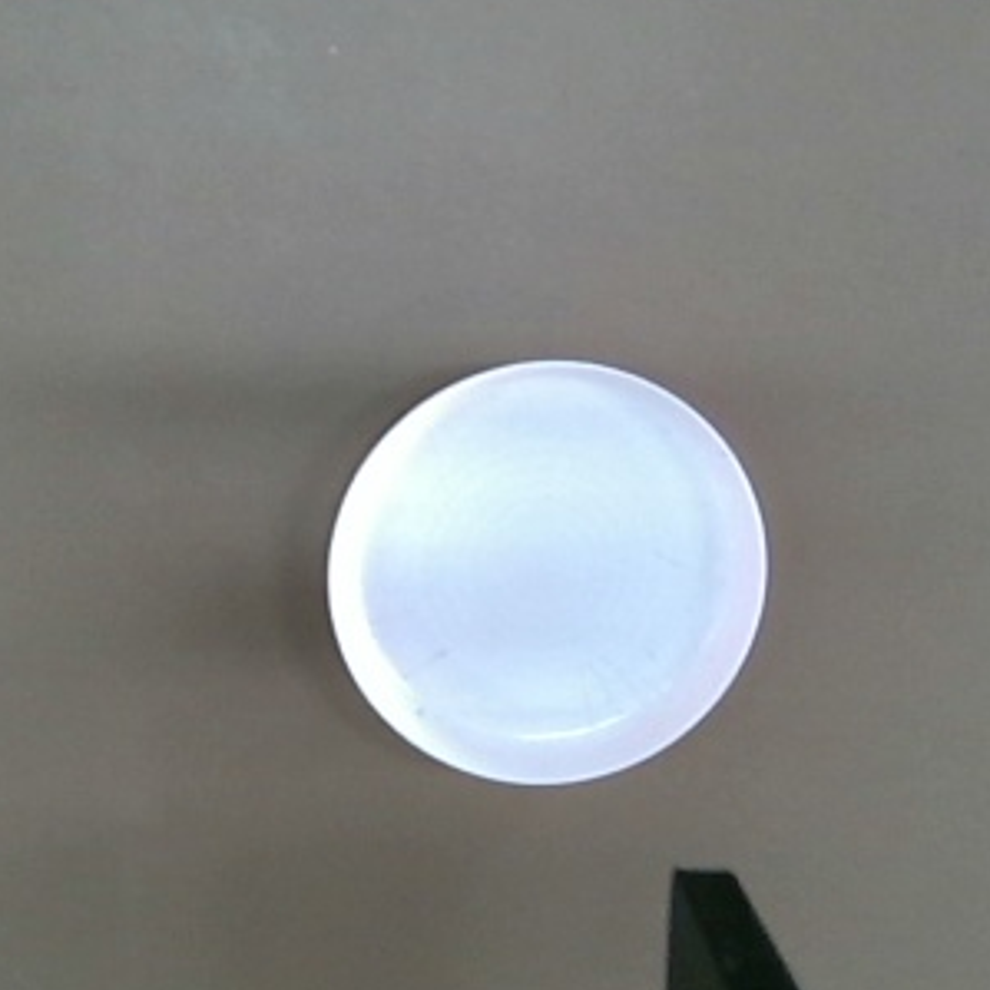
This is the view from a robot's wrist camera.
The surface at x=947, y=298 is 0.000 m above the work surface.
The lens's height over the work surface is 0.536 m.
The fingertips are 0.385 m off the work surface.
